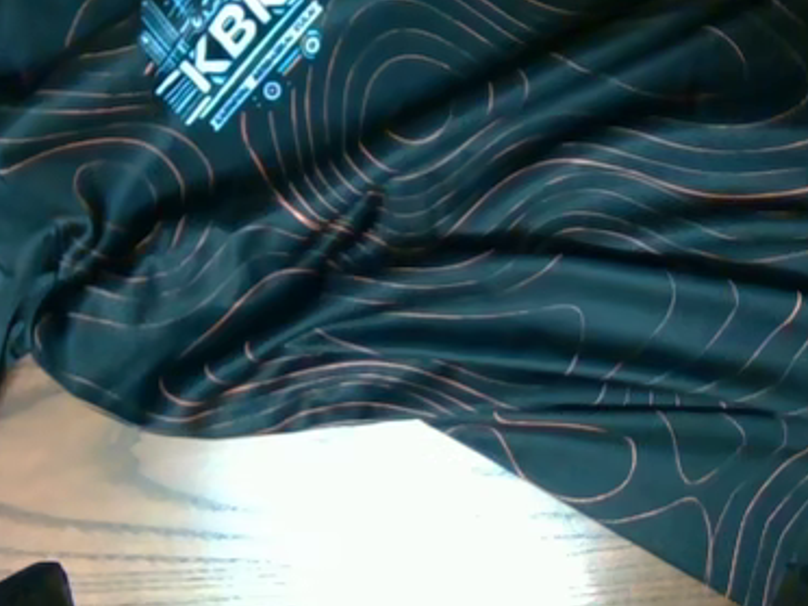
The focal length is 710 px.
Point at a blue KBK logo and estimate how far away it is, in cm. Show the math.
Location: (229, 38)
Endpoints: (146, 53), (318, 53)
Apparent span = 318 − 146 = 172 px
Actual span ≈ 6.6 cm
Distance = focal length × actual span / apparent span = 710 × 6.6 / 172 = 27.2 cm
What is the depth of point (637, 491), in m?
0.302
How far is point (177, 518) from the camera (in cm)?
32.1
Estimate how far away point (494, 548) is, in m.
0.313
